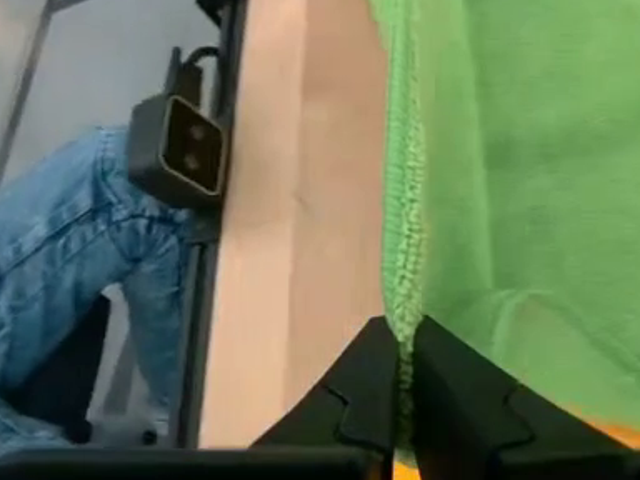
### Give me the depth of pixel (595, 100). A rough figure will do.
221 mm

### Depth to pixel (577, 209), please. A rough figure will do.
211 mm

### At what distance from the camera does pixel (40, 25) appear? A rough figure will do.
2188 mm

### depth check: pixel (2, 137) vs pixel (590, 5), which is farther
pixel (2, 137)

